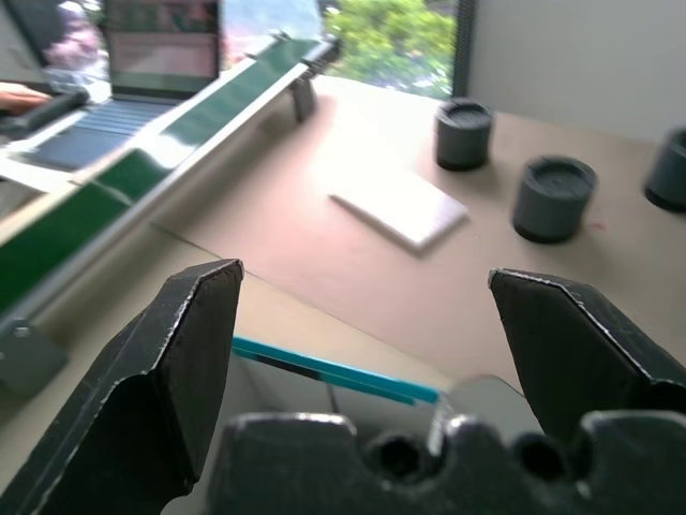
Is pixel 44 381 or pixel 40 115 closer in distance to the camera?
pixel 44 381

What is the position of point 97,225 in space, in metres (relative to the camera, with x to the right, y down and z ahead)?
(-0.224, -0.028, 0.387)

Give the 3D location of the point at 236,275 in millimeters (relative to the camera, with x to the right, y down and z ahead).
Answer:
(-24, 4, 99)

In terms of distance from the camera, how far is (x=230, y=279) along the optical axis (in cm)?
9.5

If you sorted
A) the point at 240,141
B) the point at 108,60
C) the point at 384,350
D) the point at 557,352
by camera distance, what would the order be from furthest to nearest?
the point at 108,60 → the point at 240,141 → the point at 384,350 → the point at 557,352

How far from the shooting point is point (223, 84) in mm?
571

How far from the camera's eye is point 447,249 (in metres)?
0.40

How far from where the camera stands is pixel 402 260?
0.39 meters

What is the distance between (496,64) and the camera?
0.85 m

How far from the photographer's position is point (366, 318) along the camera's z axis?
1.158ft

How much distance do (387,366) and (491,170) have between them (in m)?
0.27

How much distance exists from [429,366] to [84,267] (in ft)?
0.99

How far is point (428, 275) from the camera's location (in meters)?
0.38

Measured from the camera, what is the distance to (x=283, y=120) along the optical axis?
595 mm

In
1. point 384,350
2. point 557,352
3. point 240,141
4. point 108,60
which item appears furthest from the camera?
point 108,60

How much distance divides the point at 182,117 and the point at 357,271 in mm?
309

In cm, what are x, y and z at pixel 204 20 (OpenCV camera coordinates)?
(-22.3, -38.9, 69.2)

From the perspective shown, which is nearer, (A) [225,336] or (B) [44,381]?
(A) [225,336]

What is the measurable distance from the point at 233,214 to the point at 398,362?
0.25 meters

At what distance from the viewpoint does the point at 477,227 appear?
410 millimetres

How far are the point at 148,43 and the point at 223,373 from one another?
2.829 feet

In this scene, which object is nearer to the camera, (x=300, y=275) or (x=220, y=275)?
(x=220, y=275)

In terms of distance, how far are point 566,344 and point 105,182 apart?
46.5 centimetres
